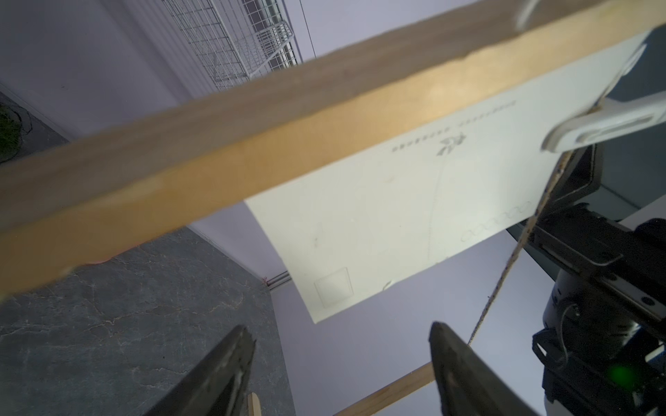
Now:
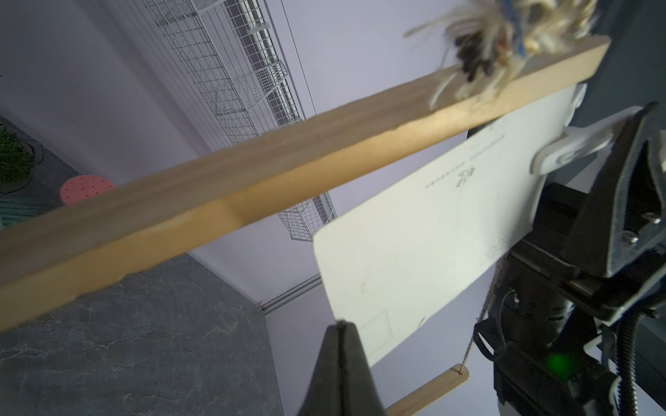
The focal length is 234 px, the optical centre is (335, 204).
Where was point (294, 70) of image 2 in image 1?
[299, 33]
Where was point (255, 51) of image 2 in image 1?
[256, 9]
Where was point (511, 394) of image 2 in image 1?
moved
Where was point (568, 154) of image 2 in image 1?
moved
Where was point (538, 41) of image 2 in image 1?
moved
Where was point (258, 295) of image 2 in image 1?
[263, 271]
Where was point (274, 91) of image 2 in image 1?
[277, 55]
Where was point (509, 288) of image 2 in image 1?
moved
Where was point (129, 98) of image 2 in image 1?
[120, 62]
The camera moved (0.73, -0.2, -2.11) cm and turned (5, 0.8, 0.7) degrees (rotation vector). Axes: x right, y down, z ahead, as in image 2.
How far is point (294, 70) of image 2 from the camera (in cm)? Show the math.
Same point in image 1: (299, 33)
Lens distortion: small, but non-square pixels can throw off triangulation
Estimated depth: about 47.1 cm
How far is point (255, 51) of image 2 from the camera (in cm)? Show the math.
Same point in image 1: (256, 9)
Lens distortion: small, but non-square pixels can throw off triangulation
Estimated depth: about 43.6 cm
